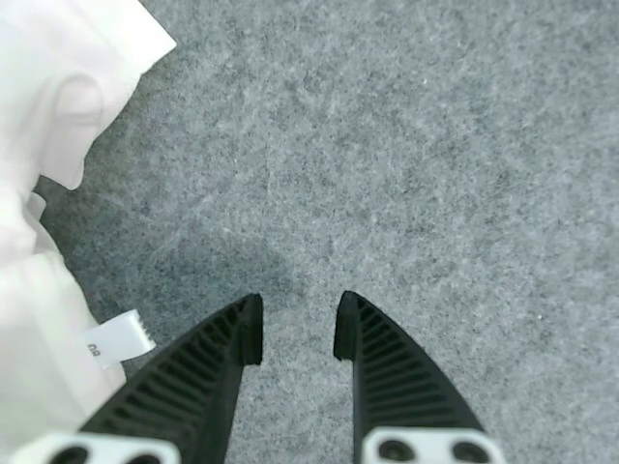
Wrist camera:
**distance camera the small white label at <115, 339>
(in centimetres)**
13 centimeters

